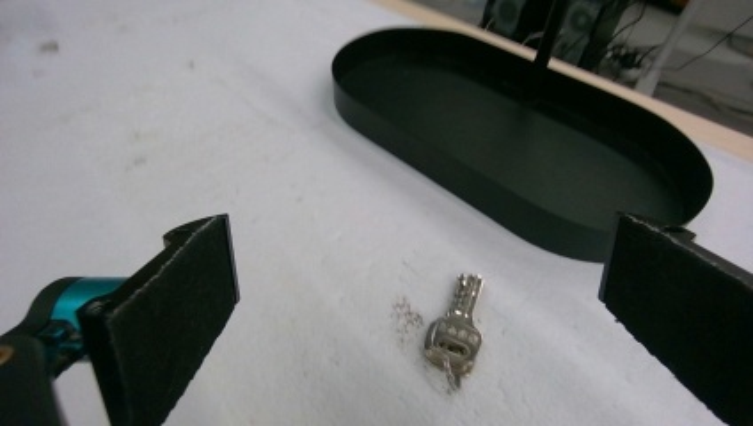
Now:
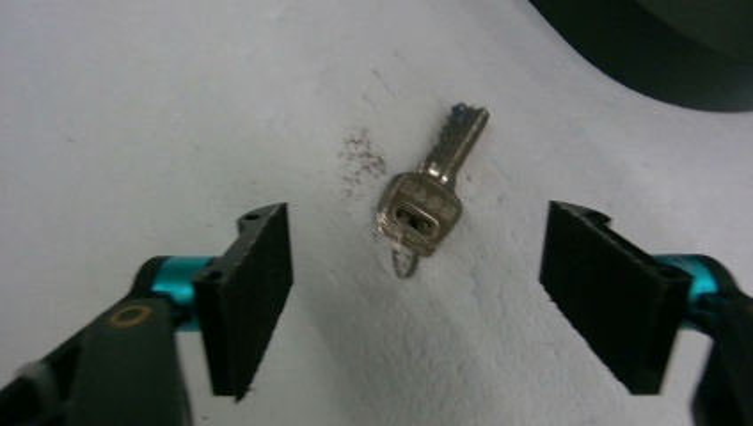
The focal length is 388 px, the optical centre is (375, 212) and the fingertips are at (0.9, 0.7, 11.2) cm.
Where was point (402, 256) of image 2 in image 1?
[448, 379]
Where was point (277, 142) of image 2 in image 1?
[348, 312]
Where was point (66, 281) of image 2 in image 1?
out of view
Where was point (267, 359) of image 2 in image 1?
out of view
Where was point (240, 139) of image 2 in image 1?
[322, 312]
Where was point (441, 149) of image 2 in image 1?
[457, 302]
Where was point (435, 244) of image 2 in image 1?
[470, 361]
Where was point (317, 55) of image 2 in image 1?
[366, 257]
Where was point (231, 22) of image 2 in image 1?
[309, 242]
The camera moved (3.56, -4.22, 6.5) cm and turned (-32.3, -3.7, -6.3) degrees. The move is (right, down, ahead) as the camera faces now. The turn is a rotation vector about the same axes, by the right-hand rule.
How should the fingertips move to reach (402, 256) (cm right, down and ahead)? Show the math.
Match in image 1: (448, 379)
Lens distortion: small
Without the rotation = (448, 379) rotated by (32.3, 3.7, 6.3) degrees = (462, 159)
Shift in y = 159 - 256 = -97 px
Pixels from centre = 159 - 212 = -53 px
Depth = (focal length * move down - pixels from centre * move ahead) / shift = (388 * (-4.22) - (-53) * 6.5) / (-97) = (-1637.36 - (-344.5)) / (-97) = -1292.86 / (-97) = 13.3 cm
Right of the camera = (x - centre x) * depth / focal length = (402 - 375) * 13.3 / 388 = 0.9 cm
Down from the camera = (y - centre y) * depth / focal length = (256 - 212) * 13.3 / 388 = 1.5 cm
Offset = (right, down, depth) - fingertips = (0.9, 1.5, 13.3) - (0.9, 0.7, 11.2) = (0.0, 0.8, 2.1) cm
Between the fingers? no
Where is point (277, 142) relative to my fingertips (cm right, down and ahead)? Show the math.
Match in image 1: (348, 312)
Lens distortion: small
Without the rotation = (348, 312) rotated by (32.3, 3.7, 6.3) degrees = (375, 85)
Shift in x = 375 - 277 = 98 px
Pixels from centre = 375 - 375 = 0 px
Depth = (focal length * move right - pixels from centre * move ahead) / shift = (388 * 3.56 - 0 * 6.5) / 98 = (1381.28 - 0) / 98 = 1381.28 / 98 = 14.1 cm
Right of the camera = (x - centre x) * depth / focal length = (277 - 375) * 14.1 / 388 = -3.6 cm
Down from the camera = (y - centre y) * depth / focal length = (142 - 212) * 14.1 / 388 = -2.5 cm
Offset = (right, down, depth) - fingertips = (-3.6, -2.5, 14.1) - (0.9, 0.7, 11.2) = (-4.5, -3.2, 2.9) cm
Between the fingers? no
